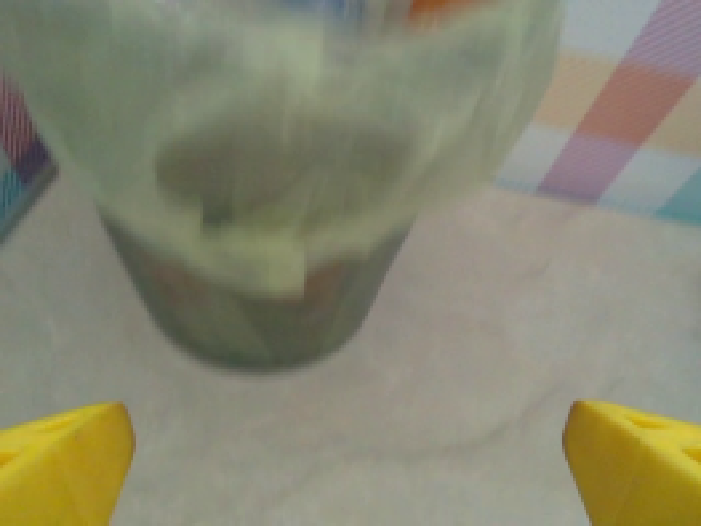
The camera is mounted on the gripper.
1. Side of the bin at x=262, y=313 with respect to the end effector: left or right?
left
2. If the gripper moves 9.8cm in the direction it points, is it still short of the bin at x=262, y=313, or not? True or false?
true
